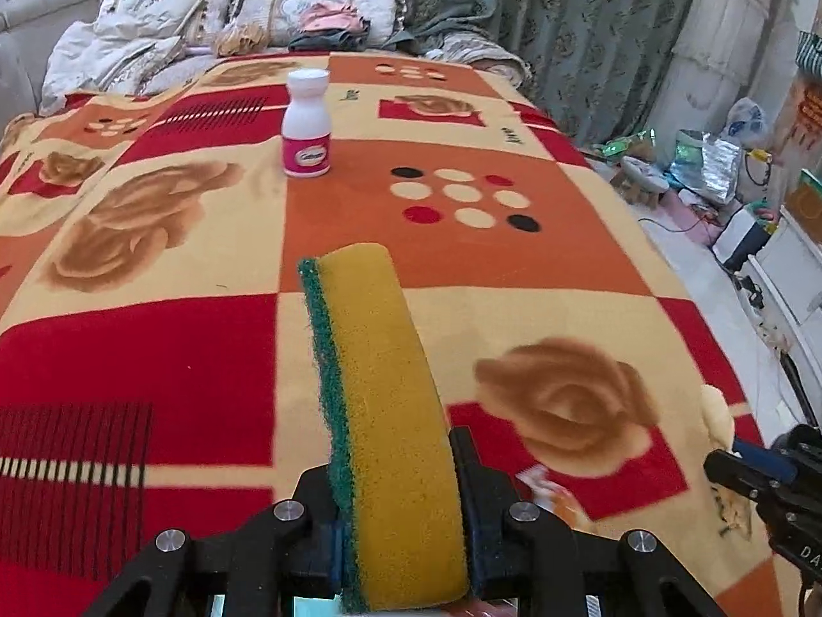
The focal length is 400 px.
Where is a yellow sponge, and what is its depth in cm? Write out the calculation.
Location: (385, 400)
Opposite edges: (330, 434), (444, 418)
Apparent size = √((444 − 330)² + (434 − 418)²) = 115 px
True size ≈ 2.7 cm
Depth = focal length × true size / apparent size = 400 × 2.7 / 115 = 9.4 cm
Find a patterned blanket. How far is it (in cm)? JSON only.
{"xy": [167, 361], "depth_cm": 21.6}
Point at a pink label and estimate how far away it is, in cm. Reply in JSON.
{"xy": [307, 154], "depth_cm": 33.9}
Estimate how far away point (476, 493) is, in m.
0.084
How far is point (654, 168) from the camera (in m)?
1.615
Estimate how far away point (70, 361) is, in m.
0.200
